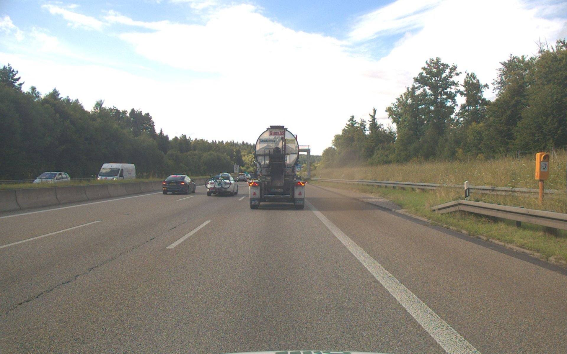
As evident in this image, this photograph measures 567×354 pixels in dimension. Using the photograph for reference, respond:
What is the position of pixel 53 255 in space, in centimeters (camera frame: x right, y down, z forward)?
(-438, 146, 891)

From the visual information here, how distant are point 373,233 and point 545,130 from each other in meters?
57.5

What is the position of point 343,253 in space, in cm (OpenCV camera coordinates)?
(108, 148, 936)

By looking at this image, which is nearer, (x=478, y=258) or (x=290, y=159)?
(x=478, y=258)

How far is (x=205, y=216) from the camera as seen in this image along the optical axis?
17.3 meters

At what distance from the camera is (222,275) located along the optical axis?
23.8 feet

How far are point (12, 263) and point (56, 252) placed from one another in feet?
4.12

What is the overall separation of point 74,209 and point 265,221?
9.98 meters

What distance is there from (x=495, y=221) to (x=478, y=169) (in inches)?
569

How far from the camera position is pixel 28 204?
66.4 feet

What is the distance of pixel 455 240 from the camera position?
37.0ft

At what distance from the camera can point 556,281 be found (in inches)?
273

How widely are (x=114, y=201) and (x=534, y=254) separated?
22162 millimetres

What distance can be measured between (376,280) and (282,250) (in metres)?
3.03

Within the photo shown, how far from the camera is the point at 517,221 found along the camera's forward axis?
12081mm

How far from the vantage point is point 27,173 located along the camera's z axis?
2361 inches

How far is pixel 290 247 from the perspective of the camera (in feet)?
32.7

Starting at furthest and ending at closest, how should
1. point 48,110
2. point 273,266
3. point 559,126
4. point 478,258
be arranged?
point 48,110, point 559,126, point 478,258, point 273,266

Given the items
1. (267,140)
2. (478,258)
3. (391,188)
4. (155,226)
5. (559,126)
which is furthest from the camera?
(559,126)

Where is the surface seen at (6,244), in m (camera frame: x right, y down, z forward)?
(-6.11, 1.46, 10.35)

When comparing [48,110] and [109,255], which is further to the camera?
[48,110]

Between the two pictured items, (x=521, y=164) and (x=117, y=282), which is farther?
(x=521, y=164)

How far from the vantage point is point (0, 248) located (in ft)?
31.9
